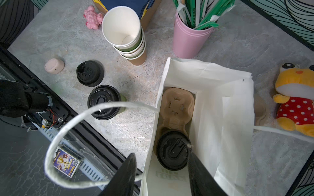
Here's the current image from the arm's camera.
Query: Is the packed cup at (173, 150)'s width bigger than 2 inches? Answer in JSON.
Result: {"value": true}
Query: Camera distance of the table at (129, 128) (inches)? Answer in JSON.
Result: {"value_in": 15.6}
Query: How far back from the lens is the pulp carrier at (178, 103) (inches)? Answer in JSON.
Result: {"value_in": 14.2}
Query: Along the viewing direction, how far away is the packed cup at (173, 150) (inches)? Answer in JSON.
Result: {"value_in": 10.2}
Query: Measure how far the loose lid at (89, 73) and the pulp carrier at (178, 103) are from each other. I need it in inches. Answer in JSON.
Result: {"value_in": 12.9}
